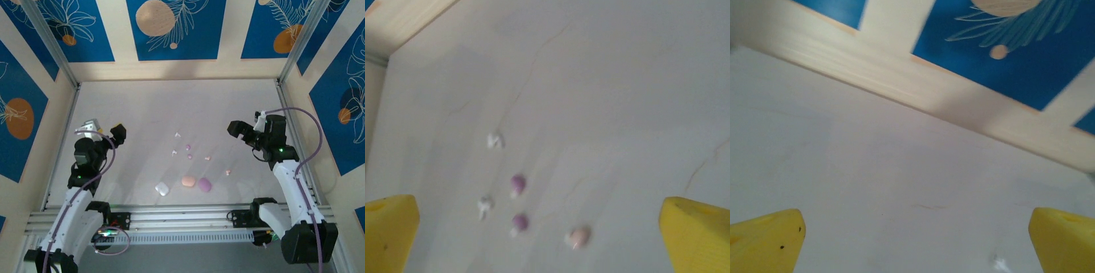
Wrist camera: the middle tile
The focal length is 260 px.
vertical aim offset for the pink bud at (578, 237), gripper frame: Down 17.3 centimetres.
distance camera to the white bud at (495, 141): 40.0 centimetres.
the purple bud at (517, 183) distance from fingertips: 27.1 centimetres.
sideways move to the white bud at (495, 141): Left 6.6 centimetres.
